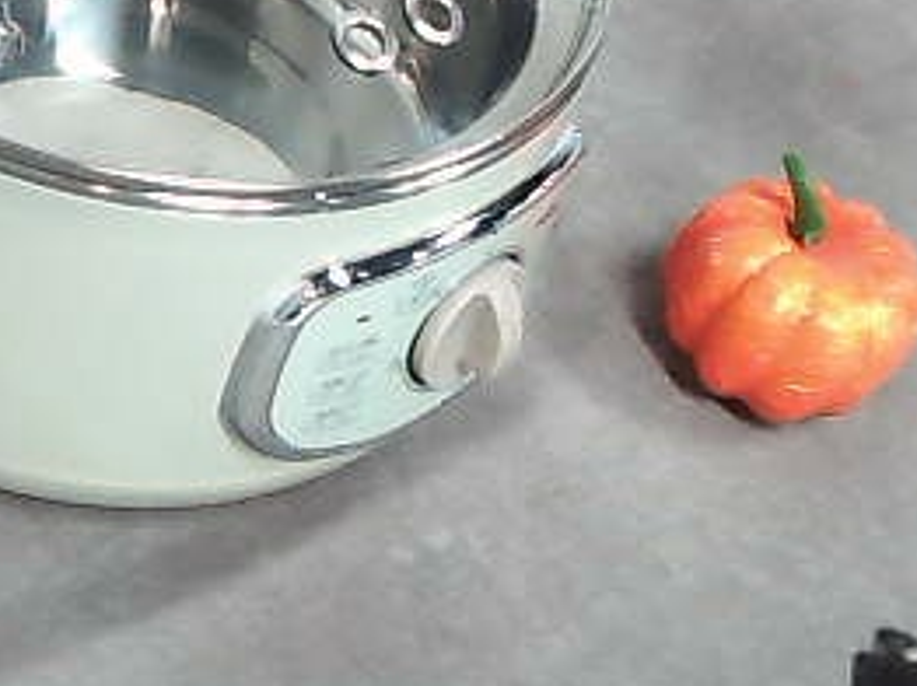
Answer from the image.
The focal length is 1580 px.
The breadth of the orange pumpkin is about 7.8 cm.
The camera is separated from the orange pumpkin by 49.6 cm.
